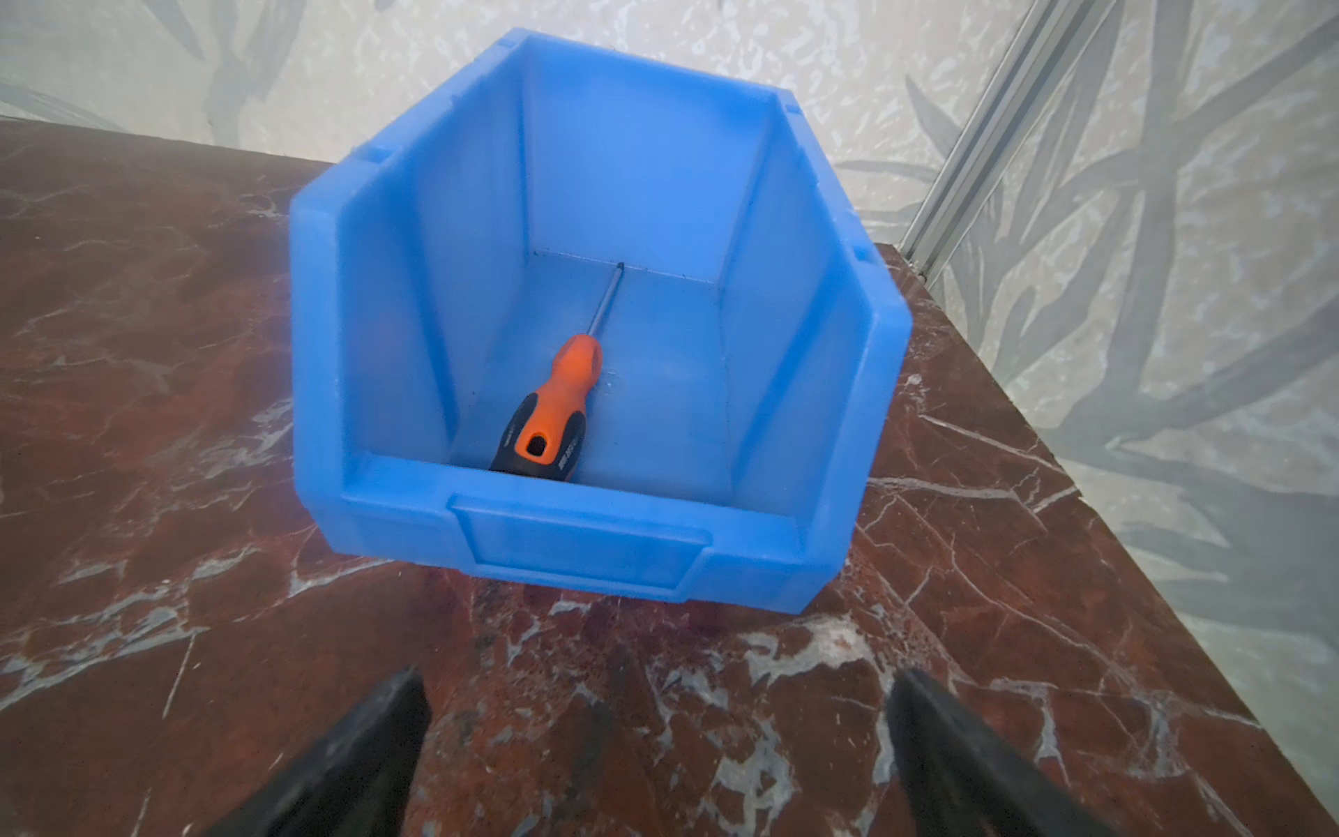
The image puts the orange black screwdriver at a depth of 0.179 m.
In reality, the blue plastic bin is 0.151 m wide.
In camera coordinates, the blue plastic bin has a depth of 0.118 m.
